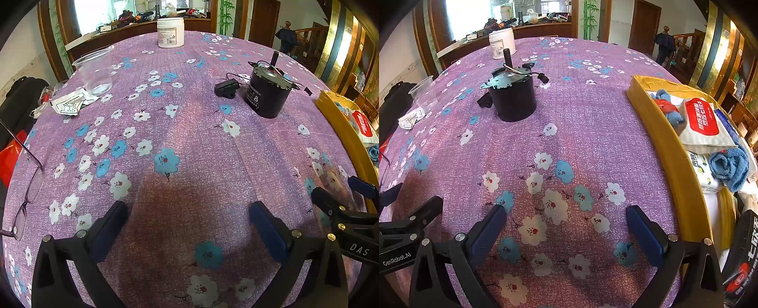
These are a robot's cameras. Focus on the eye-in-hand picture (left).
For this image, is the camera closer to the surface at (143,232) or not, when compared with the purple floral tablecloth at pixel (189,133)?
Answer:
yes
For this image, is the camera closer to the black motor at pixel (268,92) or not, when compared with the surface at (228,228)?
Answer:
no
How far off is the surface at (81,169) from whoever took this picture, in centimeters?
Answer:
12.9 cm
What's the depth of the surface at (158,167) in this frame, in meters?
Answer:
0.132 m
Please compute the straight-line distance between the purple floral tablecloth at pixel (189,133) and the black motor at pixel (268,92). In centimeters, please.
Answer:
11.1 cm
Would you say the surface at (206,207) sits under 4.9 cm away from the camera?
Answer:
no
